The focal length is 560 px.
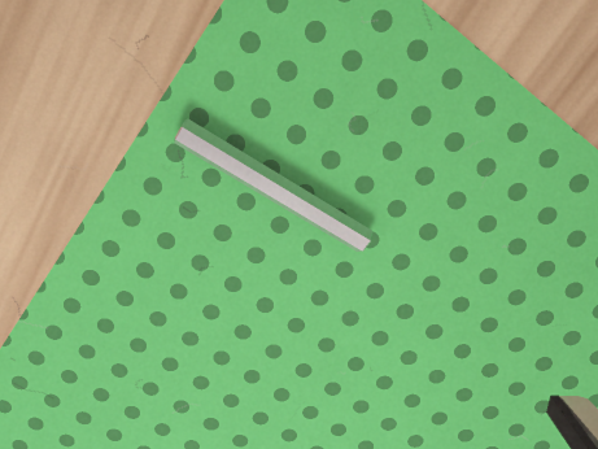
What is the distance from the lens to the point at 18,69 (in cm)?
18.3

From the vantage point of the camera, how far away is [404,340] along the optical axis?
0.223 m

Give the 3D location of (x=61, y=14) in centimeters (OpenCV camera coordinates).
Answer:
(-7.7, -6.7, 17.7)

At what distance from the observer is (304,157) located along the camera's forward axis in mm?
195

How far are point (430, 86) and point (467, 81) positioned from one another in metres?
0.012

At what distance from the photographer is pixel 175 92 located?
18.6cm

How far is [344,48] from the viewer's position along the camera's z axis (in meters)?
0.183

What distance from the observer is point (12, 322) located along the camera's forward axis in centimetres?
21.7

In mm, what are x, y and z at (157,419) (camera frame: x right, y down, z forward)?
(-60, 83, 234)

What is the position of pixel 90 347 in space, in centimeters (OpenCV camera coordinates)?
(-8.4, 5.0, 22.1)

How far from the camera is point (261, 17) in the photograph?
17.9 cm

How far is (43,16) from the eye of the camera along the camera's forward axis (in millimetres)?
177

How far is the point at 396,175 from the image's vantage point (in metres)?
0.198
